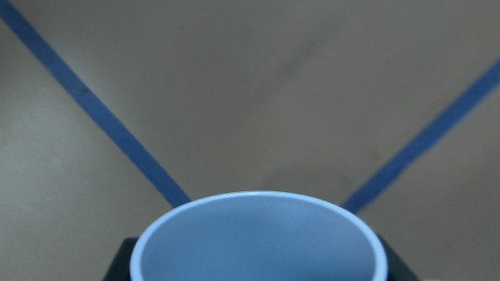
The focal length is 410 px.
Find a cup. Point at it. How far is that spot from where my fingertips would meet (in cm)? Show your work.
Where the fingertips would meet: pixel (250, 250), depth ≈ 16.0 cm
Cup: pixel (244, 252), depth ≈ 16.1 cm
Ahead = object depth - fingertip depth = 16.1 - 16.0 = 0.1 cm
Right of the fingertips ≈ -0.2 cm
Down from the fingertips ≈ 0.1 cm
Total distance = √(ahead² + right² + down²) = √(0.1² + (-0.2)² + 0.1²) = 0.2 cm
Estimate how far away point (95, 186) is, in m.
0.221
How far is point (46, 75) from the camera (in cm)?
22.4
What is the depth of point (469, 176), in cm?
21.6
